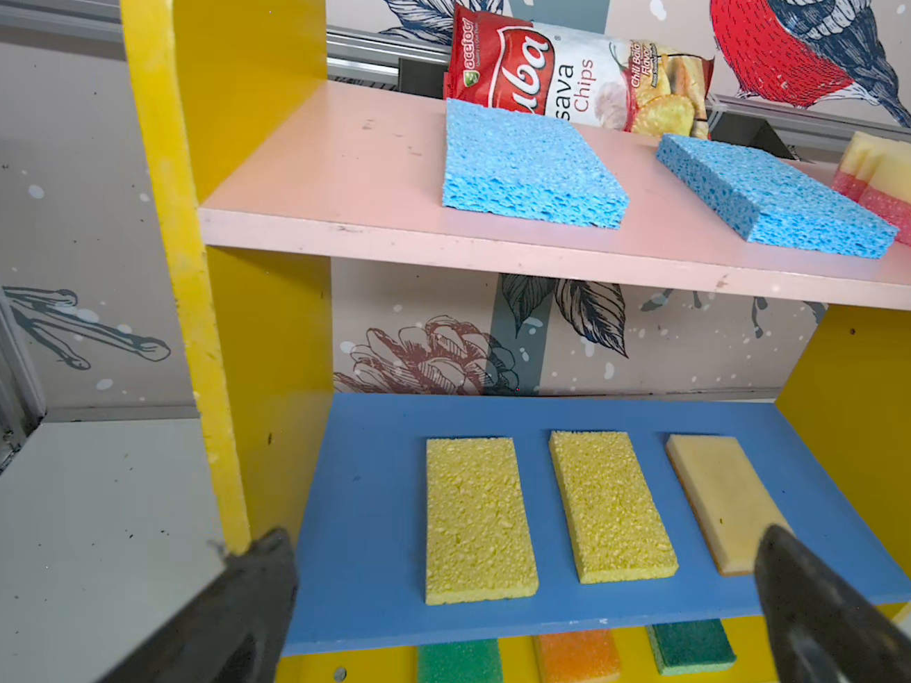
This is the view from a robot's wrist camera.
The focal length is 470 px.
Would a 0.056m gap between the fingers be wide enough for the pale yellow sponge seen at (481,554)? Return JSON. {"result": false}
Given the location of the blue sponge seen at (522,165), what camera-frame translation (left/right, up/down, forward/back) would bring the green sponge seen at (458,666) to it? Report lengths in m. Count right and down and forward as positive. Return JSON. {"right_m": 0.053, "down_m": -0.343, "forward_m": -0.181}
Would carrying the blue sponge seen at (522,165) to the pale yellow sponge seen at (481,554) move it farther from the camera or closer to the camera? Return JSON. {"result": "farther"}
